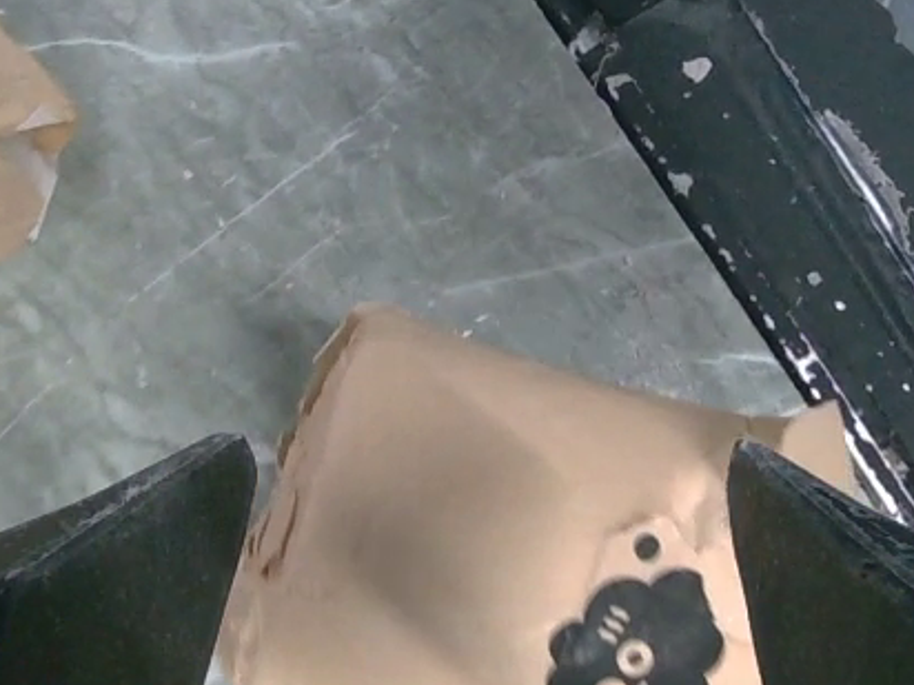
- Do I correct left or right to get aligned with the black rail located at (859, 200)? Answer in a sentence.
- The black rail located at (859, 200) lies to the gripper's right.
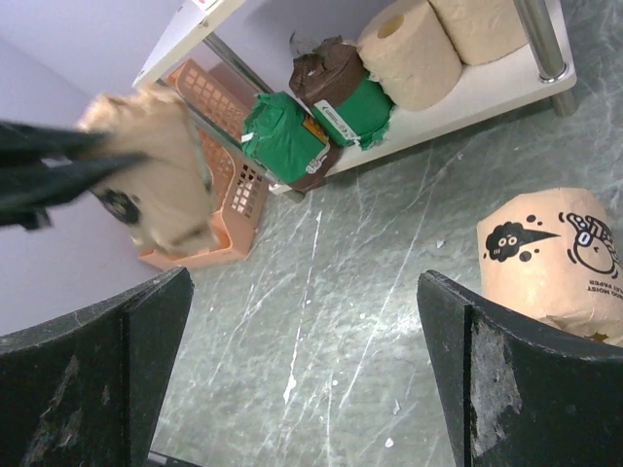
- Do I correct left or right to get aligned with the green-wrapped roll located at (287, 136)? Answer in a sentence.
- The green-wrapped roll located at (287, 136) lies to the gripper's left.
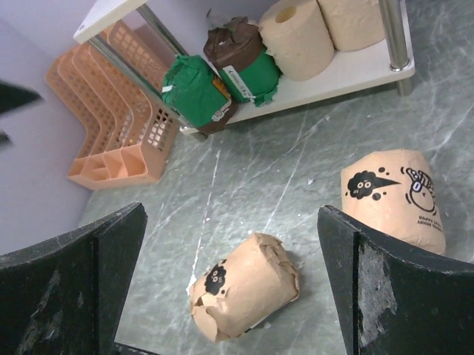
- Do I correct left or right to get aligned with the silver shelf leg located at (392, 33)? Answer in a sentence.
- The silver shelf leg located at (392, 33) lies to the gripper's right.
